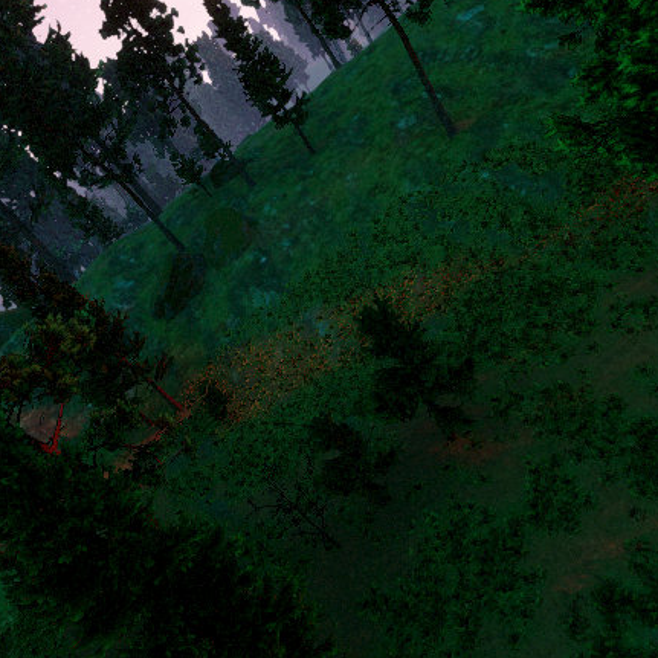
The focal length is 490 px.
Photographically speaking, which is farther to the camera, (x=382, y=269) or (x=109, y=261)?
(x=109, y=261)

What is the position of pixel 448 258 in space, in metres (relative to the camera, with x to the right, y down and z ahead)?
(8.13, -4.86, 33.70)

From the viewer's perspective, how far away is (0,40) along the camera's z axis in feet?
189

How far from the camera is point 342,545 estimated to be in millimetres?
22815

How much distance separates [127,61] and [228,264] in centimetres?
1991

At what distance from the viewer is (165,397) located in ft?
121

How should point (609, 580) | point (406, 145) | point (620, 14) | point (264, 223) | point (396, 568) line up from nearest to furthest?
point (620, 14)
point (609, 580)
point (396, 568)
point (406, 145)
point (264, 223)

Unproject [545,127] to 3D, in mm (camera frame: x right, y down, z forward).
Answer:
(15448, -14441, 35149)

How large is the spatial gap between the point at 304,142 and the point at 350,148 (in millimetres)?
5314

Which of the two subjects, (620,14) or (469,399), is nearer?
(620,14)

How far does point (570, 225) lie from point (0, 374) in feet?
97.2

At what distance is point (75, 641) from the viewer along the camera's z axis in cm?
1169

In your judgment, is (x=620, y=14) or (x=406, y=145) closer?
(x=620, y=14)

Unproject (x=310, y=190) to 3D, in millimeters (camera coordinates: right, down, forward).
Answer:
(-1760, -13058, 45447)

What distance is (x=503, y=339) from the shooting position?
2763cm

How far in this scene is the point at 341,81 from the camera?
56813 millimetres

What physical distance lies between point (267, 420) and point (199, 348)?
39.4ft

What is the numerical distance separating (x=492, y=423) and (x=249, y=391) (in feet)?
57.2

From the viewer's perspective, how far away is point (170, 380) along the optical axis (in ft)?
136

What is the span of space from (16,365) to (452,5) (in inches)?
2075

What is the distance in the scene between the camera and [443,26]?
48.5 meters

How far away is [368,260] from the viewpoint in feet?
123

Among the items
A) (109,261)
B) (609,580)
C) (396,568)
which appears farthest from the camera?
(109,261)
